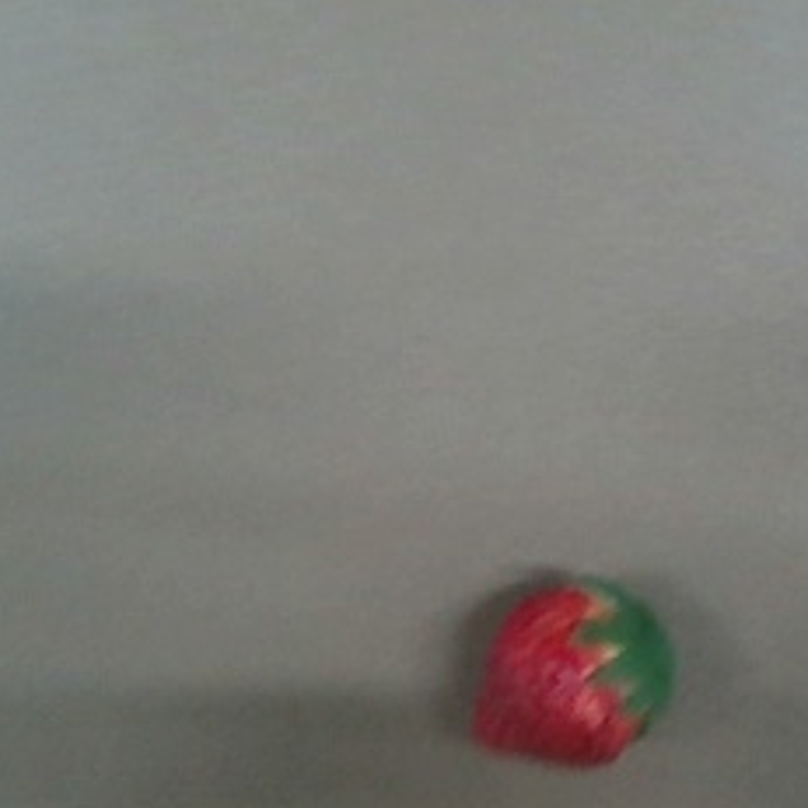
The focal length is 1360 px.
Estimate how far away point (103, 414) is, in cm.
23.6
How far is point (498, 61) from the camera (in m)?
0.231
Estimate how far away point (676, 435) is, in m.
0.245
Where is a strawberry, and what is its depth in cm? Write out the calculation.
Pixel: (578, 673)
Endpoints: (560, 759), (596, 578)
Size in pixels = √((596 − 560)² + (759 − 578)²) = 185 px
Real size ≈ 3.2 cm
Distance from the camera = focal length × real size ÷ size in pixels = 1360 × 3.2 ÷ 185 = 23.5 cm
